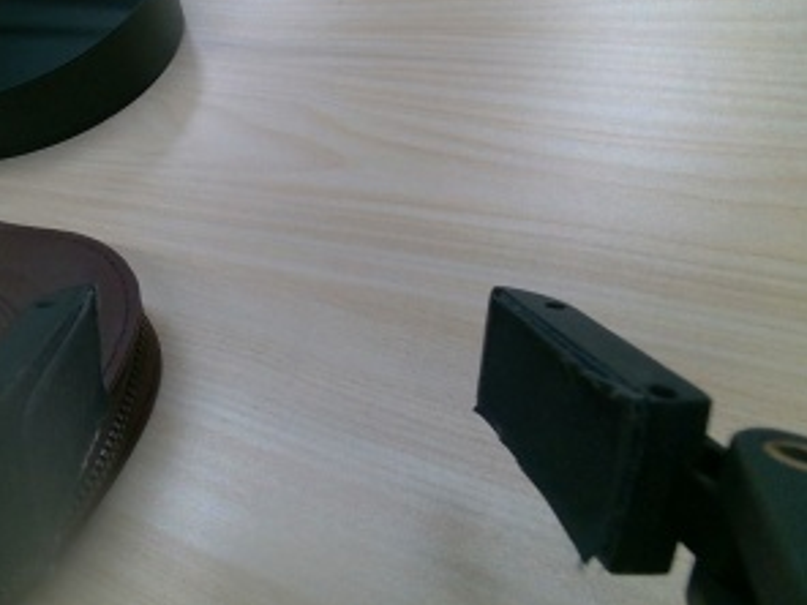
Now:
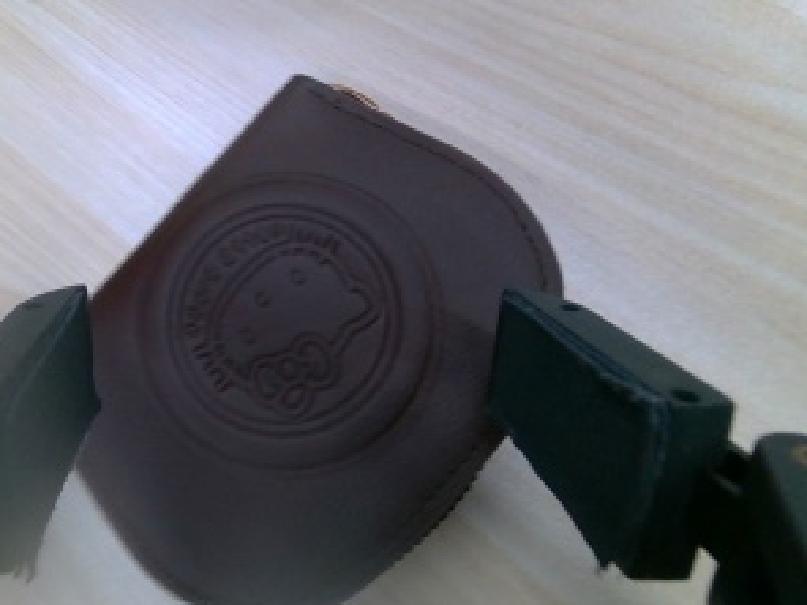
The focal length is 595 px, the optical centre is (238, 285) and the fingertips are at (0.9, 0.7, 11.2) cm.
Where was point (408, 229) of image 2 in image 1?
[31, 284]
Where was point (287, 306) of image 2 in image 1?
out of view
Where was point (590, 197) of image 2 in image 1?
[196, 258]
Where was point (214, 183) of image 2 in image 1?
out of view
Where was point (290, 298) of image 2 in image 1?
out of view
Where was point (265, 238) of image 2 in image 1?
out of view
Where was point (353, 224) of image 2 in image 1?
out of view
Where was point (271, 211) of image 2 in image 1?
out of view
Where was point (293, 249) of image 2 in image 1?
out of view
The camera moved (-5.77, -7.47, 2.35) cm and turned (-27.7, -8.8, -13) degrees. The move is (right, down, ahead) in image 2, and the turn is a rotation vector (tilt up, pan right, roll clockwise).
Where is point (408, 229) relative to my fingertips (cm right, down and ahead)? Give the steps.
In image 1: (31, 284)
Lens distortion: small
With the camera's turn undone = (31, 284) rotated by (27.7, 8.8, 13) degrees = (149, -64)
Disparity in y = -64 − 229 = -293 px
Pixels from centre = -64 − 285 = -349 px
Depth = (focal length × move down − pixels from centre × move ahead) ÷ disparity = (595 × (-7.47) − (-349) × 2.35) ÷ (-293) = (-4444.65 − (-820.15)) ÷ (-293) = -3624.5 ÷ (-293) = 12.4 cm
Right of the camera = (x − centre x) × depth ÷ focal length = (408 − 238) × 12.4 ÷ 595 = 3.5 cm
Down from the camera = (y − centre y) × depth ÷ focal length = (229 − 285) × 12.4 ÷ 595 = -1.2 cm
From the fingertips = (right, down, depth) − fingertips = (3.5, -1.2, 12.4) − (0.9, 0.7, 11.2) = (2.6, -1.9, 1.2) cm
Is that point where the fingertips would close? no
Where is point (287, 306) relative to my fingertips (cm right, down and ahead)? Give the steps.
In image 1: out of view, so can't triangulate
Depth ≈ 12.5 cm
Right of the camera = (x − centre x) × depth ÷ focal length = (287 − 238) × 12.5 ÷ 595 = 1.0 cm
Down from the camera = (y − centre y) × depth ÷ focal length = (306 − 285) × 12.5 ÷ 595 = 0.4 cm
From the fingertips = (right, down, depth) − fingertips = (1.0, 0.4, 12.5) − (0.9, 0.7, 11.2) = (0.1, -0.3, 1.3) cm
Is that point where the fingertips would close? maybe
